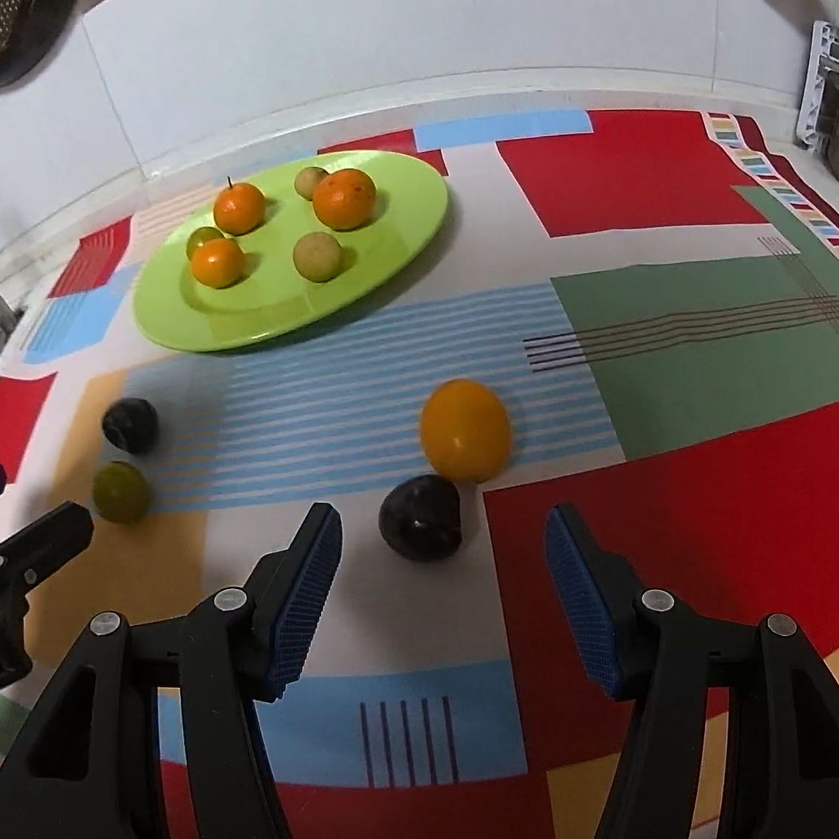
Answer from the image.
Taking the orange @ (466, 437) as reference, the lime green plate @ (177, 311) appears on the left side in the photo.
Pushing the orange @ (466, 437) to the lime green plate @ (177, 311) moves it, in depth from the camera, farther
the depth move for the dark purple fruit @ (421, 509) to reach the lime green plate @ (177, 311), relative to the camera, is farther
